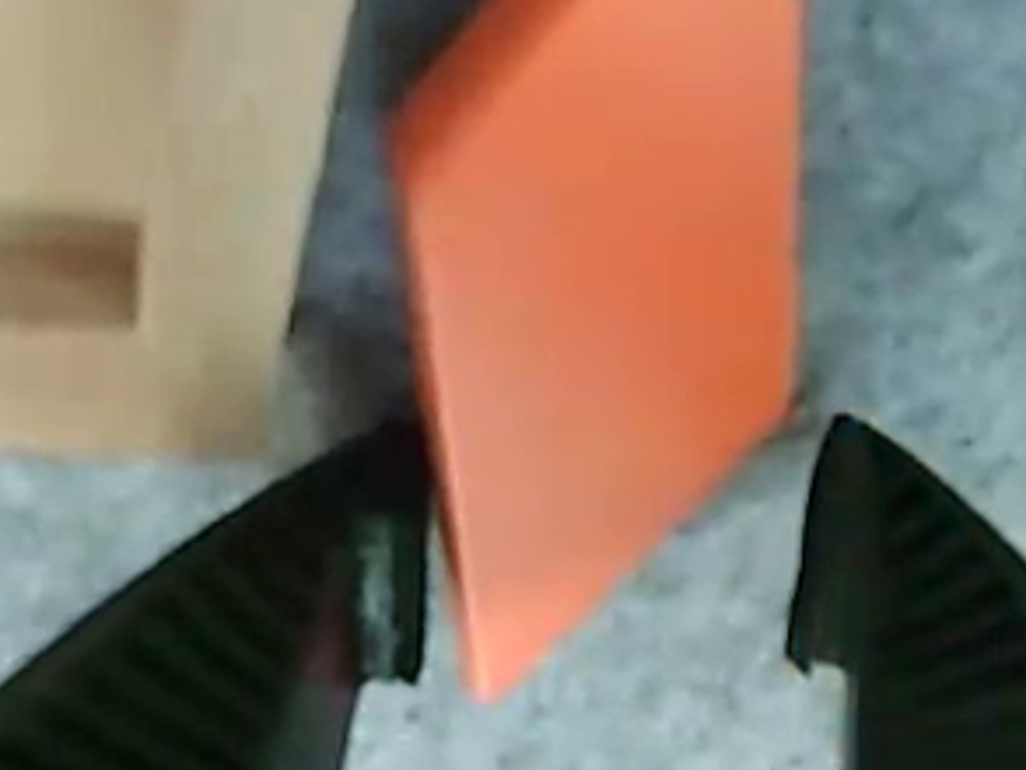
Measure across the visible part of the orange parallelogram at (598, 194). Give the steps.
True size ≈ 2.6 cm
Edges: (399, 190), (795, 199)
Size in the image = √((795 − 399)² + (199 − 190)²) = 396 px
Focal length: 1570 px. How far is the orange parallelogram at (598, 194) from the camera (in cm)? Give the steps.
Depth = focal length × true size / size in the image = 1570 × 2.6 / 396 = 10.3 cm
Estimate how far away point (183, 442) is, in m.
0.101
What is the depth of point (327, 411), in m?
0.114
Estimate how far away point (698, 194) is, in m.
0.102
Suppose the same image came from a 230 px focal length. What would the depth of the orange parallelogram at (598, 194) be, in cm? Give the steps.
Depth = focal length × true size / size in the image = 230 × 2.6 / 396 = 1.5 cm
